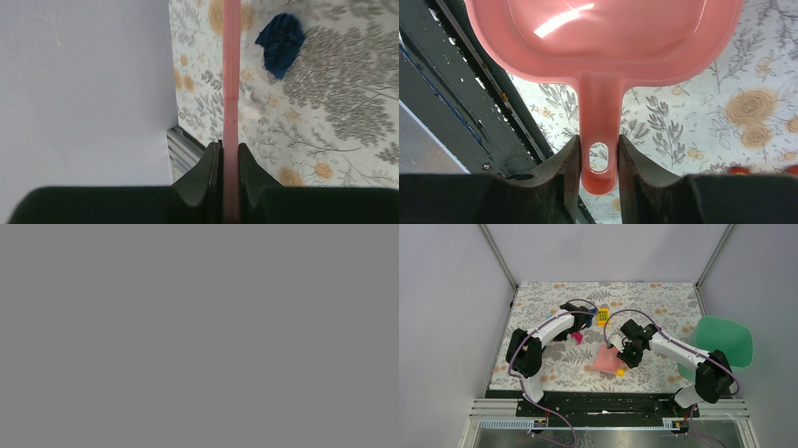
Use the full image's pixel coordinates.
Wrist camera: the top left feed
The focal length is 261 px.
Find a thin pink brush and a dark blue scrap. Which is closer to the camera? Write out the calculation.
Thin pink brush: pixel (232, 56), depth ≈ 14.6 cm
Dark blue scrap: pixel (281, 42), depth ≈ 24.2 cm
Comparison: 14.6 < 24.2
Answer: thin pink brush
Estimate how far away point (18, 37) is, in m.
0.325
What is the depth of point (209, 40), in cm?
34.5
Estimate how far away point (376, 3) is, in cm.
18.7
